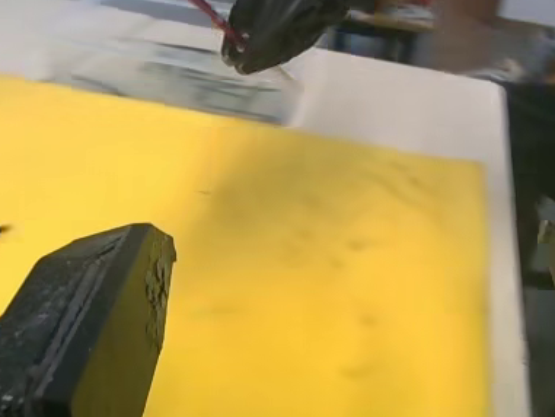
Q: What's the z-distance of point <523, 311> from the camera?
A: Approx. 28.8 cm
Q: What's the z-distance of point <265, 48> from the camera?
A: Approx. 19.8 cm
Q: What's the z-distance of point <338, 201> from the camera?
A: Approx. 34.3 cm
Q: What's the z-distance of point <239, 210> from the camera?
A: Approx. 32.6 cm
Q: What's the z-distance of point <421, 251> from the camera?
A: Approx. 31.2 cm
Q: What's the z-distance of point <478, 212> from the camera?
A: Approx. 35.0 cm
